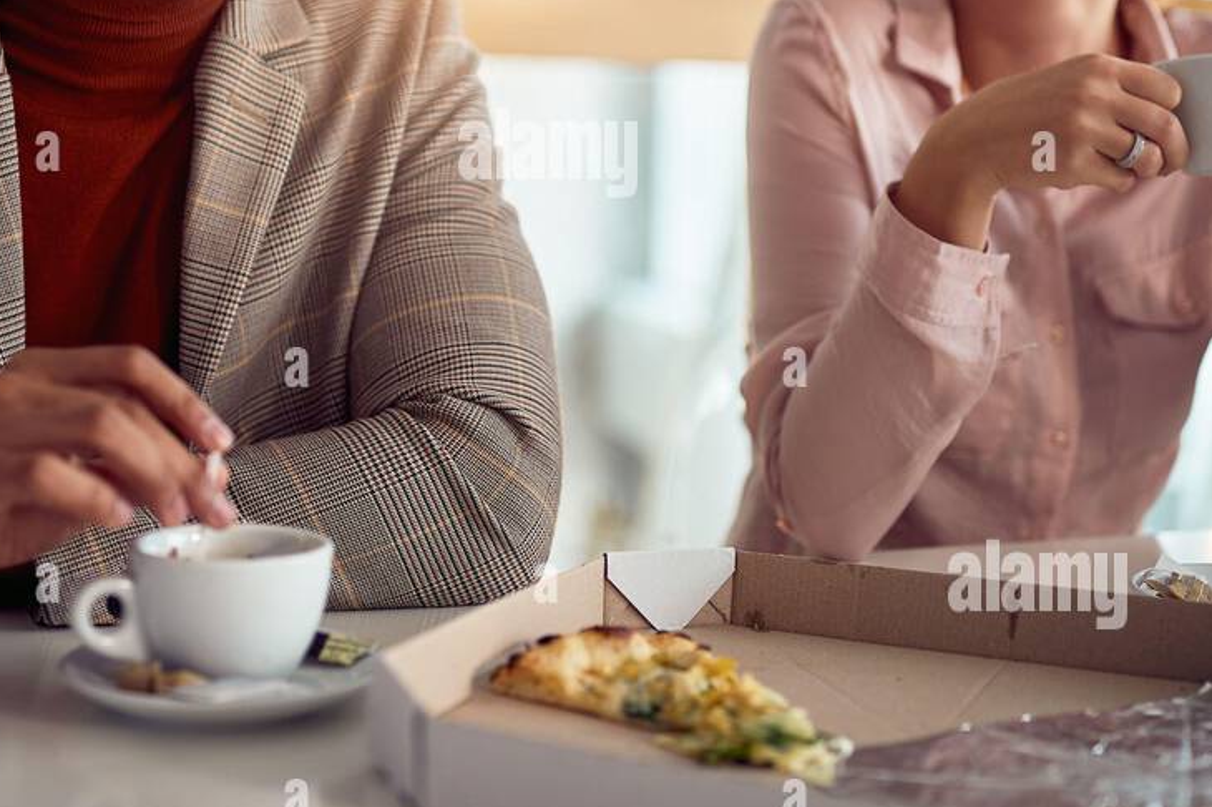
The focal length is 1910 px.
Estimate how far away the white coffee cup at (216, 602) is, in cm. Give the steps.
Opposite edges: (76, 594), (321, 621)
Real size ≈ 11.6 cm
Size in pixels = √((321 − 76)² + (621 − 594)²) = 246 px
Distance from the camera = focal length × real size / size in pixels = 1910 × 11.6 / 246 = 90.1 cm
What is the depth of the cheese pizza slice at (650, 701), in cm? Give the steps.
Opposite edges: (517, 648), (848, 758)
Real size ≈ 14.8 cm
Size in pixels = √((848 − 517)² + (758 − 648)²) = 349 px
Distance from the camera = focal length × real size / size in pixels = 1910 × 14.8 / 349 = 81.0 cm
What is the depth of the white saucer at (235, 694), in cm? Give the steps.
Opposite edges: (59, 677), (366, 688)
Real size ≈ 14.2 cm
Size in pixels = √((366 − 59)² + (688 − 677)²) = 307 px
Distance from the camera = focal length × real size / size in pixels = 1910 × 14.2 / 307 = 88.3 cm
